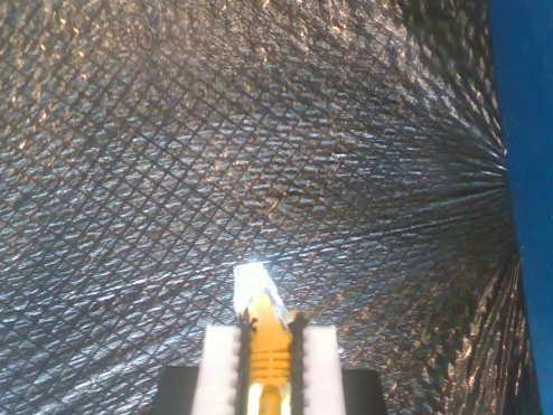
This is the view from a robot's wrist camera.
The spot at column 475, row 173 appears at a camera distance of 16 in.
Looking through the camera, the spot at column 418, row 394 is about 16 in away.
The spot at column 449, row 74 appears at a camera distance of 16 in.
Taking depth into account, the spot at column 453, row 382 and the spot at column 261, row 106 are 8 in apart.
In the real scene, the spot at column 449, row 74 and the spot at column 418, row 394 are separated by 8 in, point to point.
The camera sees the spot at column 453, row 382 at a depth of 16 in.
